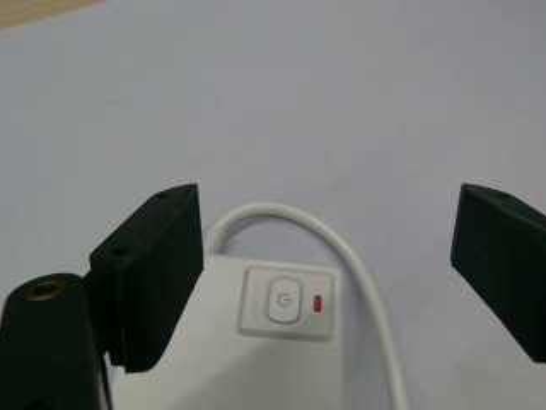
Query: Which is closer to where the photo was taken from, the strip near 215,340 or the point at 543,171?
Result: strip near 215,340
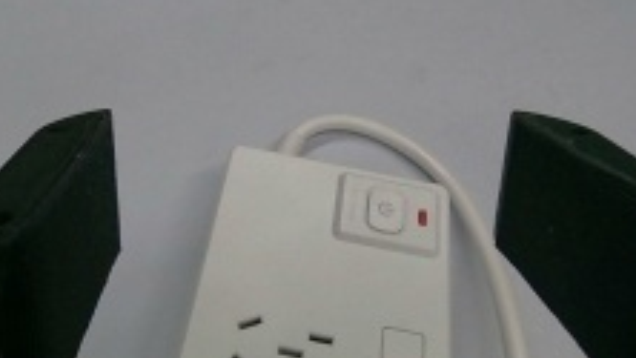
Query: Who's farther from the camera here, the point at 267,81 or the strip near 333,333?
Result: point at 267,81
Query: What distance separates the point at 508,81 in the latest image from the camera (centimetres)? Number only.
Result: 31.5
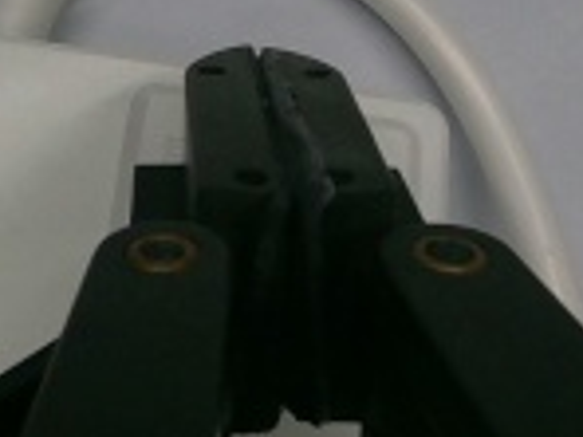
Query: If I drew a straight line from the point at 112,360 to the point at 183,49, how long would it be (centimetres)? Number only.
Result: 8.6
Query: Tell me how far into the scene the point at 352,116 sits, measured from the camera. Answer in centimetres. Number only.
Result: 9.3
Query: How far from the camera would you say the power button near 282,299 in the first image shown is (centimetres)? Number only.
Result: 15.3
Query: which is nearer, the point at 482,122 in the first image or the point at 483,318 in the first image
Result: point at 483,318 in the first image
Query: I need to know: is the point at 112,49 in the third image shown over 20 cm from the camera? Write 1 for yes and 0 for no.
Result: 0
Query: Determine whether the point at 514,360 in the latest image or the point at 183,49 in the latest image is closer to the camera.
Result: point at 514,360 in the latest image
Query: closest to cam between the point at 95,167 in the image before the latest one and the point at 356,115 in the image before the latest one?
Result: point at 95,167 in the image before the latest one
